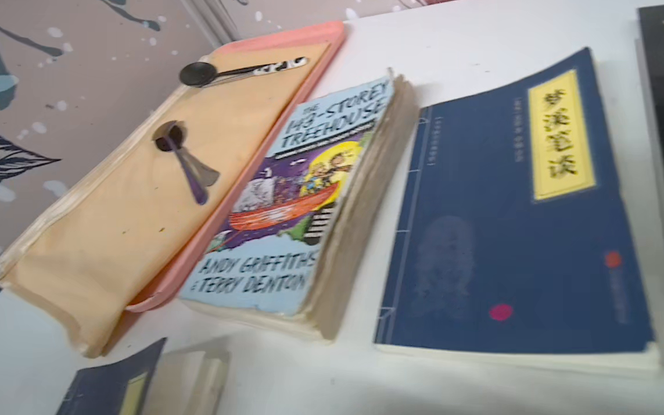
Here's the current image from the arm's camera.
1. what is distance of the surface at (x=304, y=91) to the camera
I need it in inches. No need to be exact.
17 in
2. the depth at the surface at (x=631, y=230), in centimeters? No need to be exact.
18 cm
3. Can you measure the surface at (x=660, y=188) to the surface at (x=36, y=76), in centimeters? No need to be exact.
63 cm
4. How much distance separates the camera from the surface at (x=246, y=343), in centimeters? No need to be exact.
25 cm
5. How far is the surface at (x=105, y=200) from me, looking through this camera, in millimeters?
388 mm
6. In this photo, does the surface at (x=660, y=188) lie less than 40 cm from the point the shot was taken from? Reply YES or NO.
YES
